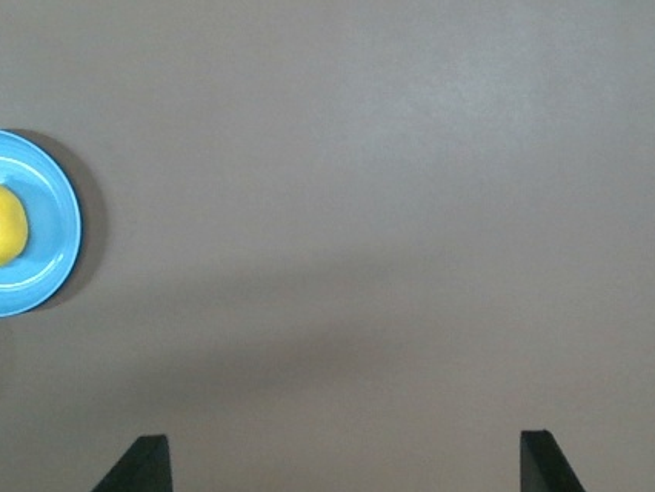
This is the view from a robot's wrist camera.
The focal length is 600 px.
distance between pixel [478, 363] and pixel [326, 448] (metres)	0.195
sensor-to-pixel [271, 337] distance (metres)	0.665
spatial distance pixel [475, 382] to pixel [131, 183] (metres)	0.431
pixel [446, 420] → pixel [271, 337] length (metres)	0.215
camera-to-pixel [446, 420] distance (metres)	0.659
